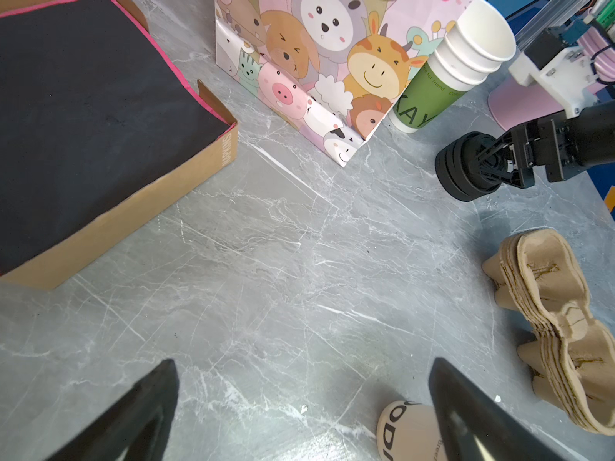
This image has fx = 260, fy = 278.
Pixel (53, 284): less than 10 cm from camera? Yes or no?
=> no
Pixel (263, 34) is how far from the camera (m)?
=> Somewhere near 0.261 m.
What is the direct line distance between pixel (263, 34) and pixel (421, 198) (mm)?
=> Best guess: 281 mm.
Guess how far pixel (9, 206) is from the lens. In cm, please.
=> I'd estimate 18.7 cm.
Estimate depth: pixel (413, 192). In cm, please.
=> 37.6 cm from the camera.
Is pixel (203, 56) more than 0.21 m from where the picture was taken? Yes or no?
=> yes
